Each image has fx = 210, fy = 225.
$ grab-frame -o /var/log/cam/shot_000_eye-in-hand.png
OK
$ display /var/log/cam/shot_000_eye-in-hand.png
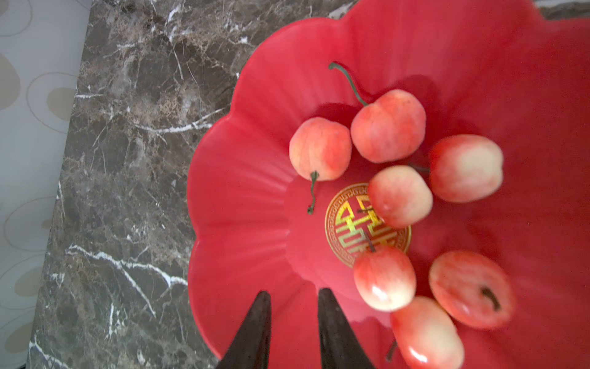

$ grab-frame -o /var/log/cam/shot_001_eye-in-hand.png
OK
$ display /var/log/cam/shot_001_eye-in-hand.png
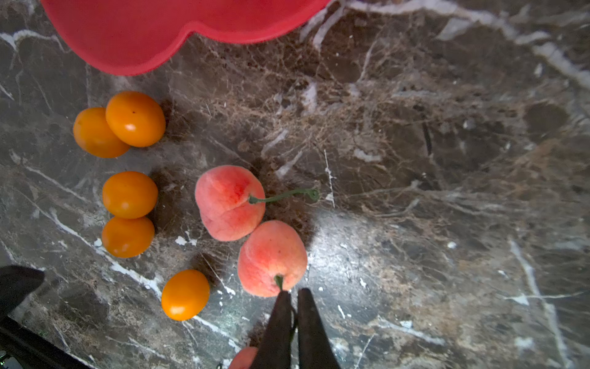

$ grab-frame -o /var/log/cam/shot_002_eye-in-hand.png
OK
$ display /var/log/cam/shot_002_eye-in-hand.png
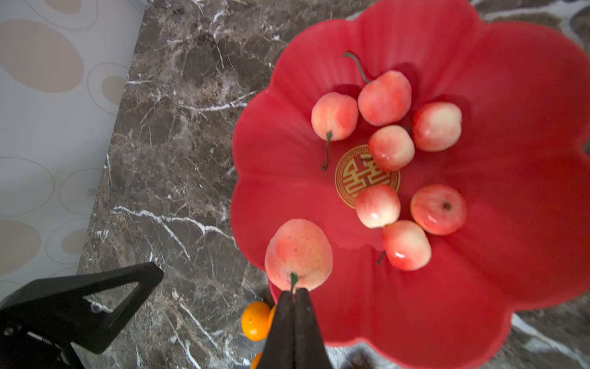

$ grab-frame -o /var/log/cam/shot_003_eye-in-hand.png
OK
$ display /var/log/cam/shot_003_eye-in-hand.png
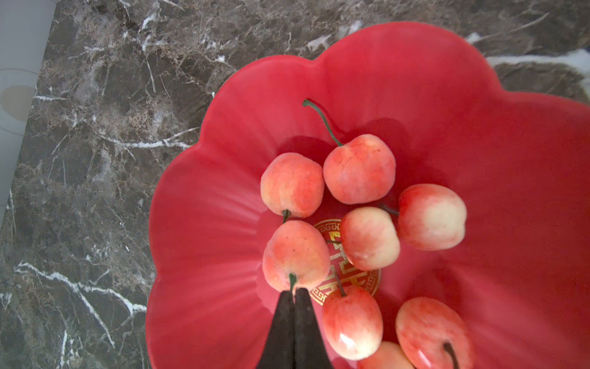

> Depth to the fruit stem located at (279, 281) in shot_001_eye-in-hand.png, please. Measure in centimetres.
I'd estimate 11 centimeters.
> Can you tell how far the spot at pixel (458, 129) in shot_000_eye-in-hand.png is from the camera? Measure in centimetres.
I'd say 12 centimeters.
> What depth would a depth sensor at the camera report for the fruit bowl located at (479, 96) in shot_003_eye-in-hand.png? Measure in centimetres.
Around 9 centimeters.
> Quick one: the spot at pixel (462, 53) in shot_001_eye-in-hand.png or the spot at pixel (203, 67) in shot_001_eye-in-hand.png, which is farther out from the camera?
It's the spot at pixel (203, 67) in shot_001_eye-in-hand.png.
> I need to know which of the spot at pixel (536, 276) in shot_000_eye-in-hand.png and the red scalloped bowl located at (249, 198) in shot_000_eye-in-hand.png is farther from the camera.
The red scalloped bowl located at (249, 198) in shot_000_eye-in-hand.png is the farther one.
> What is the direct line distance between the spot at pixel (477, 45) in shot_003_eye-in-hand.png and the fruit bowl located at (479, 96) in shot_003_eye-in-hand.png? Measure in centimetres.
approx 7 centimeters
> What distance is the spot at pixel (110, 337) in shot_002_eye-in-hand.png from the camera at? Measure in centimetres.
Depth: 15 centimeters.
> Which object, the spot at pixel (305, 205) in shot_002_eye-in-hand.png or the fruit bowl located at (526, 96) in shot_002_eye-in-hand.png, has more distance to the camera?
I'd go with the spot at pixel (305, 205) in shot_002_eye-in-hand.png.
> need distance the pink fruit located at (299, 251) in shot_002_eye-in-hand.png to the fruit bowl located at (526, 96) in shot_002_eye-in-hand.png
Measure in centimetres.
Straight line: 17 centimeters.
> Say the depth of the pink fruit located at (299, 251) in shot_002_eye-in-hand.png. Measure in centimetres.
Looks like 12 centimeters.
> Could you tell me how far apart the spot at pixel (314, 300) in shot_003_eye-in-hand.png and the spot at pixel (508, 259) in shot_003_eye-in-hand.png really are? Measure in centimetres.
The distance is about 11 centimeters.
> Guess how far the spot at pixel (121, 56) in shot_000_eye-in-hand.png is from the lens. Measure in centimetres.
About 30 centimeters from the camera.
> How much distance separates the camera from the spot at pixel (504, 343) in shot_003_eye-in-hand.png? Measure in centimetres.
10 centimeters or so.
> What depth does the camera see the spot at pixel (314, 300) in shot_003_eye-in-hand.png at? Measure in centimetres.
Approximately 15 centimeters.
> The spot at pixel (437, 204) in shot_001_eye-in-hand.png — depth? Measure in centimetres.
It's roughly 12 centimeters from the lens.
